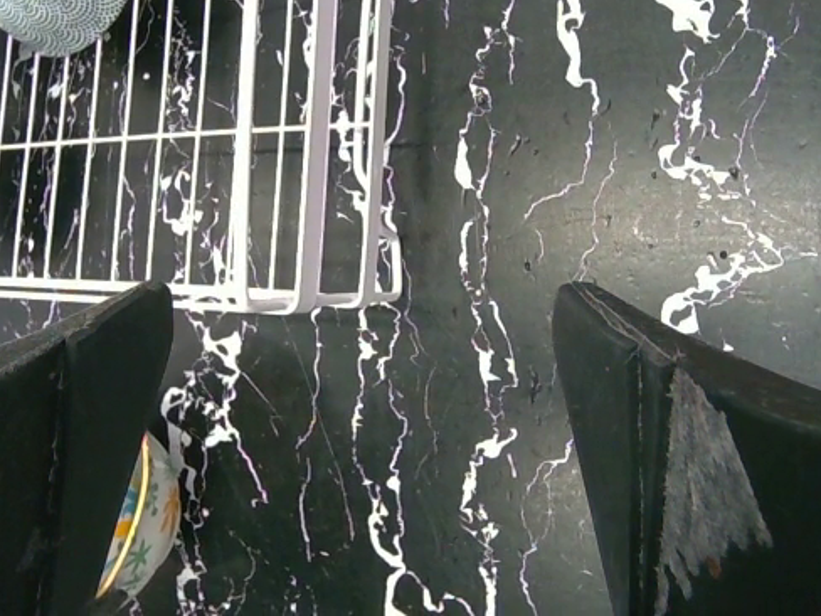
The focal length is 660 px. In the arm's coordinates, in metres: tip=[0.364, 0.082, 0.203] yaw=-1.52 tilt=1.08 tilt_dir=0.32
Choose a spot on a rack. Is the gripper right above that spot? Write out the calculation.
Rack: at (327, 61)
Where the gripper would land: (538, 301)
Gap right in the image ~ -0.058 m
Gap up in the image ~ 0.092 m
Image right, in the arm's axes = (cos(yaw), sin(yaw)) = (cos(-1.52), sin(-1.52)) = (0.051, -0.999)
Image up, in the arm's axes = (-sin(yaw), cos(yaw)) = (0.999, 0.051)
Move = gap right * image right + gap up * image up = -0.058 * (0.051, -0.999) + 0.092 * (0.999, 0.051) = (0.089, 0.063) m
New position = tip + move = (0.364, 0.082) + (0.089, 0.063) = (0.453, 0.145) m
Distance to move = sqrt(0.089**2 + 0.063**2) = 0.109 m
Lined up (within 0.02 m)? 0.109 >= 0.02, so no
